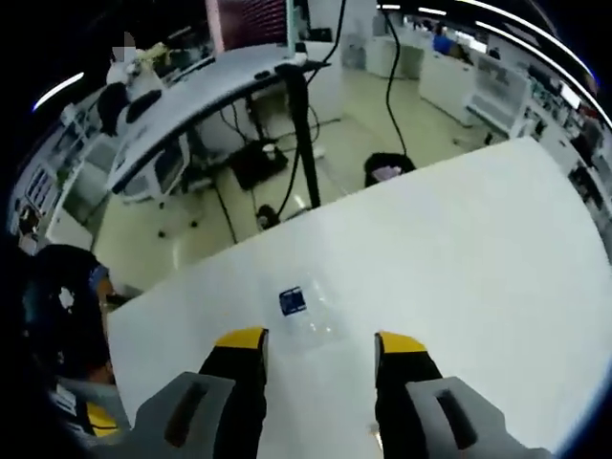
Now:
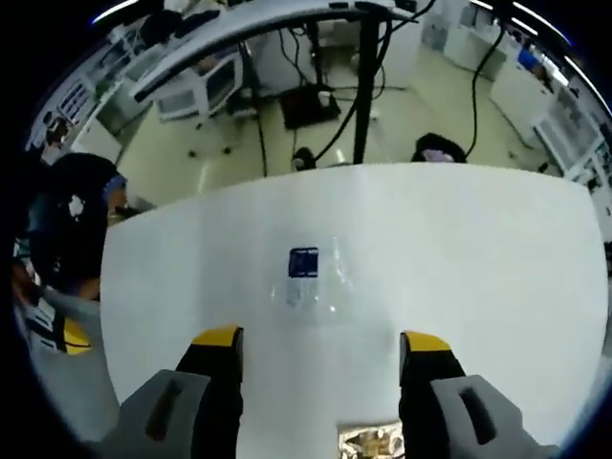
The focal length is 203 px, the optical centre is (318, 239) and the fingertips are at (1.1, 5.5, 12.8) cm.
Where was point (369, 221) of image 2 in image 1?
[335, 251]
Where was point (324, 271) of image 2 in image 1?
[310, 301]
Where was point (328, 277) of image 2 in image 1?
[315, 305]
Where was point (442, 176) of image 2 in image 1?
[394, 190]
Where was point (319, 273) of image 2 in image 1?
[307, 304]
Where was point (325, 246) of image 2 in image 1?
[304, 282]
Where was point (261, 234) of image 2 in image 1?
[247, 290]
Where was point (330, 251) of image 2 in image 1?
[309, 285]
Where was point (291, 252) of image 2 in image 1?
[279, 296]
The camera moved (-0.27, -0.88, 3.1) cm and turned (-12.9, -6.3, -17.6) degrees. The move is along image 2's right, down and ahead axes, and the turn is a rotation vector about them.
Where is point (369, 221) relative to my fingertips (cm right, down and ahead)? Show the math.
Same point in image 1: (335, 251)
Lens distortion: too large to triangulate
Depth by eye ~ 15.5 cm
Right of the camera = (x - centre x) * depth / focal length = (369 - 318) * 15.5 / 203 = 3.9 cm
Down from the camera = (y - centre y) * depth / focal length = (221 - 239) * 15.5 / 203 = -1.4 cm
Offset = (right, down, depth) - fingertips = (3.9, -1.4, 15.5) - (1.1, 5.5, 12.8) = (2.8, -6.9, 2.7) cm
Would closing now pinch that exact spot? no
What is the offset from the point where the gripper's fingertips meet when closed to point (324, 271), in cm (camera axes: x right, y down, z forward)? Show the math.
Same point in image 1: (310, 301)
Lens distortion: too large to triangulate
Depth by eye ~ 14.6 cm
Right of the camera = (x - centre x) * depth / focal length = (324 - 318) * 14.6 / 203 = 0.4 cm
Down from the camera = (y - centre y) * depth / focal length = (271 - 239) * 14.6 / 203 = 2.3 cm
Offset = (right, down, depth) - fingertips = (0.4, 2.3, 14.6) - (1.1, 5.5, 12.8) = (-0.7, -3.2, 1.8) cm
Would closing now pinch that exact spot? no
